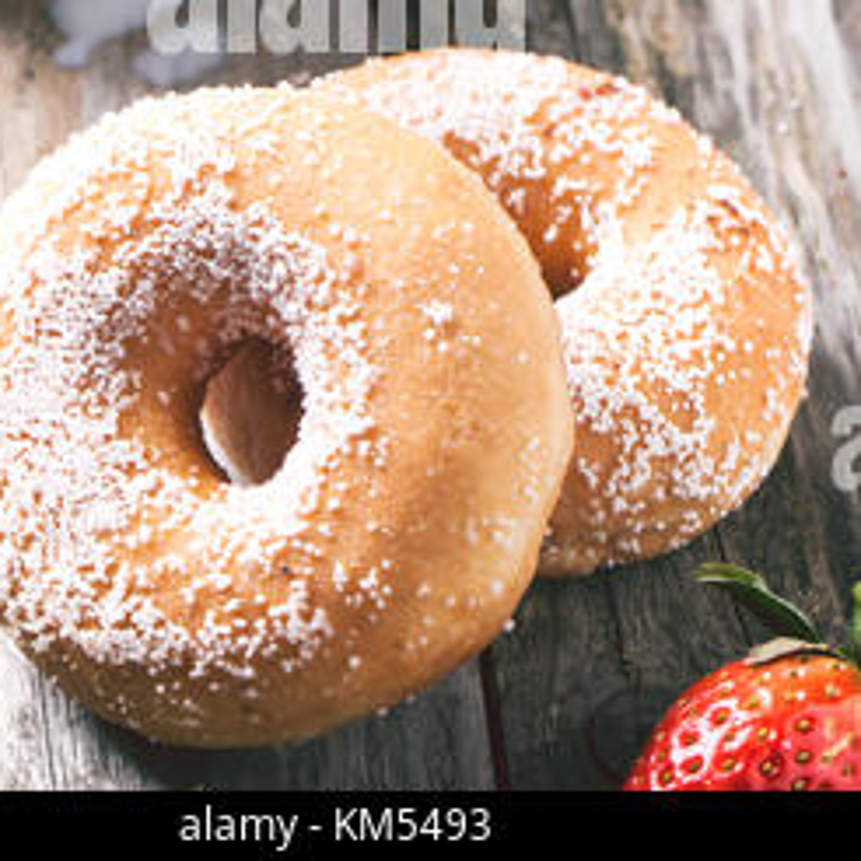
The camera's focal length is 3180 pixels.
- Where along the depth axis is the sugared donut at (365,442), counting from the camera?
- About 384 millimeters.
